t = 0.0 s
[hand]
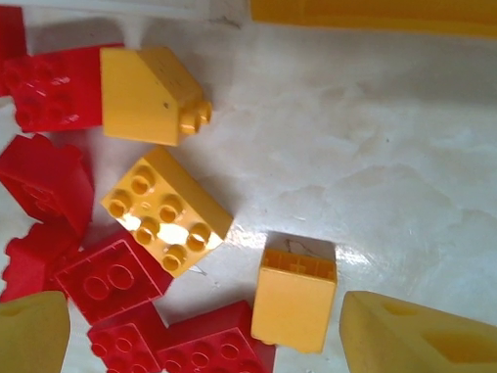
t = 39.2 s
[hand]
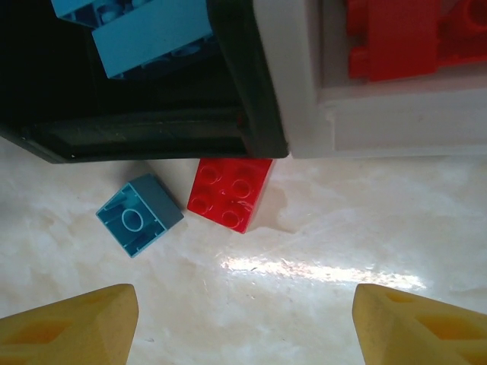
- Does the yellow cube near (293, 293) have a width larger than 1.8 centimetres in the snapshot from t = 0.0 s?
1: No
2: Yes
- 2
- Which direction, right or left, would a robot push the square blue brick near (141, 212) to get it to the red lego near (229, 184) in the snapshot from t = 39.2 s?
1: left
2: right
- 2
